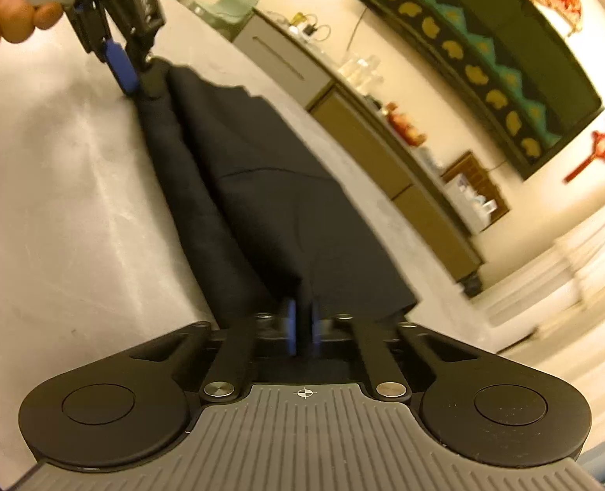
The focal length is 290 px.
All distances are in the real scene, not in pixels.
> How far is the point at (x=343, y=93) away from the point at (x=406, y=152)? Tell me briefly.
Roughly 379mm in a straight line.
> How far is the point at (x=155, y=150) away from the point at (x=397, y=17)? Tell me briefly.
Roughly 1556mm in a straight line.
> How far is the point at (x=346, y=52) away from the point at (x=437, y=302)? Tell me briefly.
Roughly 1533mm in a straight line.
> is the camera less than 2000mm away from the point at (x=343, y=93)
Yep
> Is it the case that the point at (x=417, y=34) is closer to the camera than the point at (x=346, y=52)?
Yep
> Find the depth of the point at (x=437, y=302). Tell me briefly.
Somewhere near 299mm.
